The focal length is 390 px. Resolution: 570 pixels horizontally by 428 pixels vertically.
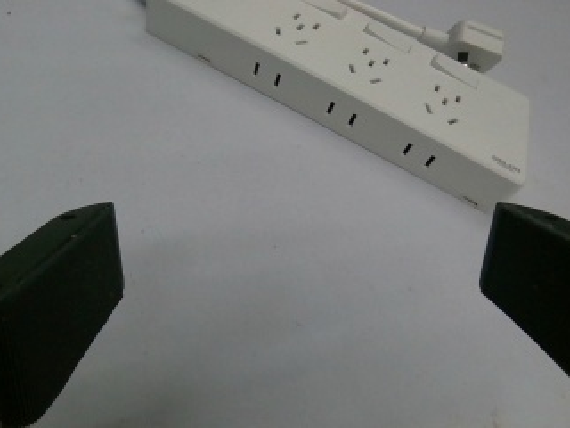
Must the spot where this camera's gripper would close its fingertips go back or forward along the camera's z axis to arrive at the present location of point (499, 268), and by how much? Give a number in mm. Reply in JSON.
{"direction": "back", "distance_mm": 23}

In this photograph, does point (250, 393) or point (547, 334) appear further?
point (250, 393)

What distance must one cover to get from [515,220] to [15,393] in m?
0.100

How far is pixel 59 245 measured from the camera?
7.0cm

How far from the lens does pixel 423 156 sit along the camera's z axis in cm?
19.3

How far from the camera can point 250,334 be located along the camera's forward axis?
5.19 inches

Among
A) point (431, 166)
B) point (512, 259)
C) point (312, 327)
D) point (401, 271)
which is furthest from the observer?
point (431, 166)

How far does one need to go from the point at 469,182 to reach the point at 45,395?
189 millimetres

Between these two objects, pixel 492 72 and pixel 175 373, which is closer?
pixel 175 373

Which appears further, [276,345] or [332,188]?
[332,188]

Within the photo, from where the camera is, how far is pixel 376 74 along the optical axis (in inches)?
8.00

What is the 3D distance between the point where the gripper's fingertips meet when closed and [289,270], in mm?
39

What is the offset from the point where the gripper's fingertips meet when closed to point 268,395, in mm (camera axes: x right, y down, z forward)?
(-12, 50, 9)

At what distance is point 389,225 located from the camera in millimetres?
177

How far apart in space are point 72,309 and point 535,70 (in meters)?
0.373

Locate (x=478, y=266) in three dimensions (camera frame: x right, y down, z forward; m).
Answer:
(0.088, 0.024, 0.178)

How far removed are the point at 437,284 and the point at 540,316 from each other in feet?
0.284

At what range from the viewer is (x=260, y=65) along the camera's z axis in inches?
7.79

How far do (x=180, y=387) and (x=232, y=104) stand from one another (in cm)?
13.5

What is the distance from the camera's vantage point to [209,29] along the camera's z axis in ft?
0.647

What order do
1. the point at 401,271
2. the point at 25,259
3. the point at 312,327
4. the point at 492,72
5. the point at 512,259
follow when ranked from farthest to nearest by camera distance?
the point at 492,72, the point at 401,271, the point at 312,327, the point at 512,259, the point at 25,259

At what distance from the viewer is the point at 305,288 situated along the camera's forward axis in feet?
0.484

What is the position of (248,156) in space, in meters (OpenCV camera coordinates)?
(-0.017, -0.027, 0.179)

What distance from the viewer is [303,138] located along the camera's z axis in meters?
0.196

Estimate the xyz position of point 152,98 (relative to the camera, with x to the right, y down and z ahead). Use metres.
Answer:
(-0.064, -0.055, 0.184)

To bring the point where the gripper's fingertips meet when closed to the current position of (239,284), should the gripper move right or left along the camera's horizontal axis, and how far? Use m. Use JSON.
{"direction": "left", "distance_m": 0.024}
